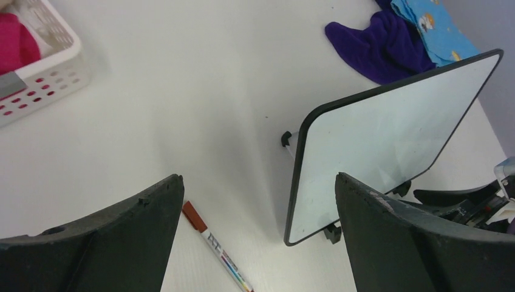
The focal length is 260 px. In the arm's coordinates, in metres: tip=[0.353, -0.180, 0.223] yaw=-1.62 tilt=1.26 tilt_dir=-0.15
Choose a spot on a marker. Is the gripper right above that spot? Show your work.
Marker: pixel (194, 218)
Going straight down, the gripper lands at: (212, 217)
Gap right in the image ≈ -0.023 m
Gap up in the image ≈ -0.003 m
Image right, in the arm's axes = (cos(yaw), sin(yaw)) = (cos(-1.62), sin(-1.62)) = (-0.049, -0.999)
Image up, in the arm's axes = (-sin(yaw), cos(yaw)) = (0.999, -0.049)
Move = gap right · image right + gap up · image up = -0.023 · (-0.049, -0.999) + (-0.003) · (0.999, -0.049) = (-0.002, 0.023) m
Goal = tip + move = (0.353, -0.180) + (-0.002, 0.023) = (0.351, -0.157) m
Distance to move = √((-0.002)² + 0.023²) = 0.023 m
Lined up (within 0.02 m)? 0.023 ≥ 0.02, so no
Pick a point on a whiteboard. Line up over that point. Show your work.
Whiteboard: pixel (374, 136)
Going straight down, the gripper lands at: (212, 217)
Gap right in the image ≈ 0.148 m
Gap up in the image ≈ 0.072 m
Image right, in the arm's axes = (cos(yaw), sin(yaw)) = (cos(-1.62), sin(-1.62)) = (-0.049, -0.999)
Image up, in the arm's axes = (-sin(yaw), cos(yaw)) = (0.999, -0.049)
Move = gap right · image right + gap up · image up = 0.148 · (-0.049, -0.999) + 0.072 · (0.999, -0.049) = (0.065, -0.151) m
Goal = tip + move = (0.353, -0.180) + (0.065, -0.151) = (0.418, -0.331) m
Distance to move = √(0.065² + (-0.151)²) = 0.164 m
Already lined up (within 0.02 m)? 0.164 ≥ 0.02, so no
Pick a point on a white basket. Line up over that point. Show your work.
White basket: pixel (56, 75)
Going straight down, the gripper lands at: (212, 217)
Gap right in the image ≈ -0.184 m
Gap up in the image ≈ 0.137 m
Image right, in the arm's axes = (cos(yaw), sin(yaw)) = (cos(-1.62), sin(-1.62)) = (-0.049, -0.999)
Image up, in the arm's axes = (-sin(yaw), cos(yaw)) = (0.999, -0.049)
Move = gap right · image right + gap up · image up = -0.184 · (-0.049, -0.999) + 0.137 · (0.999, -0.049) = (0.146, 0.177) m
Goal = tip + move = (0.353, -0.180) + (0.146, 0.177) = (0.499, -0.003) m
Distance to move = √(0.146² + 0.177²) = 0.229 m
Already lined up (within 0.02 m)? 0.229 ≥ 0.02, so no
